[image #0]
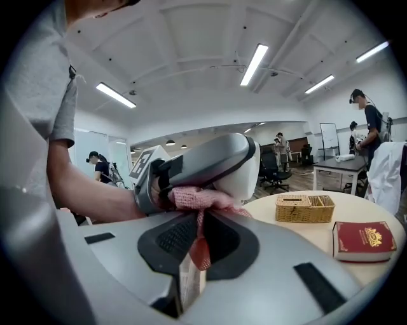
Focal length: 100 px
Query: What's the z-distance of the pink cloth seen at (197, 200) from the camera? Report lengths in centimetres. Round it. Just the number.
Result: 10
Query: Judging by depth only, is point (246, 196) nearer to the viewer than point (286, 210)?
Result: yes
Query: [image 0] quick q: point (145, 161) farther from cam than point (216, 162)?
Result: yes
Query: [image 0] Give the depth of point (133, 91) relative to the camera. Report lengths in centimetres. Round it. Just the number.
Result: 165
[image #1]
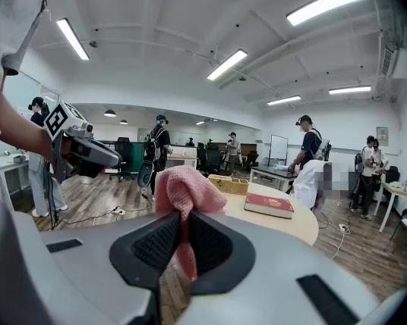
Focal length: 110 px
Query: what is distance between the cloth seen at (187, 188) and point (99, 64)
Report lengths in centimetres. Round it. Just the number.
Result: 471
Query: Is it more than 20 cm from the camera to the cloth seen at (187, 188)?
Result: no
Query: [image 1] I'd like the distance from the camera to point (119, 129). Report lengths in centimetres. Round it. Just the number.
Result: 413
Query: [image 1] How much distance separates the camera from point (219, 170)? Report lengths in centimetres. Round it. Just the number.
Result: 309
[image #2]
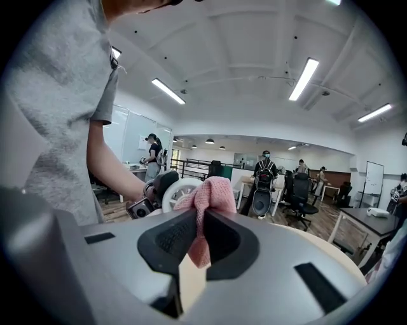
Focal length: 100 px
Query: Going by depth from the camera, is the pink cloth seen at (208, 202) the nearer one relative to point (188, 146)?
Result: yes
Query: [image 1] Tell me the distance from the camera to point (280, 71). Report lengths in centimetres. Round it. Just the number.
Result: 258
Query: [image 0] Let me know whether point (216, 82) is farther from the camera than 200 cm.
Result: yes
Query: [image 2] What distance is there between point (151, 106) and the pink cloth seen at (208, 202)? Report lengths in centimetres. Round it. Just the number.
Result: 423
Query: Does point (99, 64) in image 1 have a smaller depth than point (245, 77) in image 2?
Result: no
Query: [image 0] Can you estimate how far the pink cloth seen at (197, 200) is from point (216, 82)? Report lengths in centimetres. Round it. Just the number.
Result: 395
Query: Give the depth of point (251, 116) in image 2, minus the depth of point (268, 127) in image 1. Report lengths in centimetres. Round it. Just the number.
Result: -219
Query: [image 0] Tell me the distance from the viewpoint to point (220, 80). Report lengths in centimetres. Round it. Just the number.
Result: 276
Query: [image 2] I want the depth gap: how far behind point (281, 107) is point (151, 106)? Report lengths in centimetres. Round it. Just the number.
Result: 55
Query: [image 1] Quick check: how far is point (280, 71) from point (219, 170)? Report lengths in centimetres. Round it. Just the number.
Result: 354
